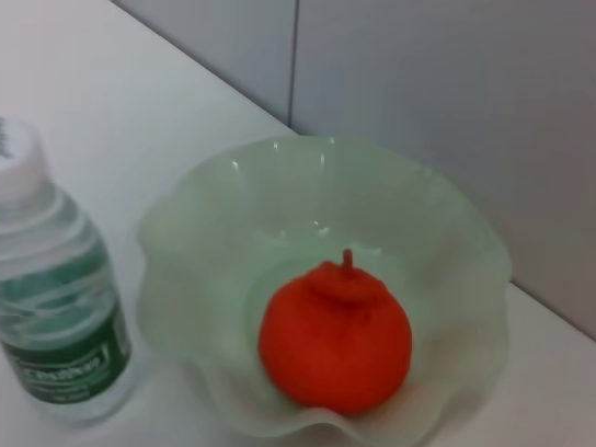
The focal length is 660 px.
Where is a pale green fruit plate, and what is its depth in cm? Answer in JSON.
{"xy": [274, 207], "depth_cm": 44.8}
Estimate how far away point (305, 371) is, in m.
0.349
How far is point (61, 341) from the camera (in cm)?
30.1
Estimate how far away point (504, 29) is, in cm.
35.6
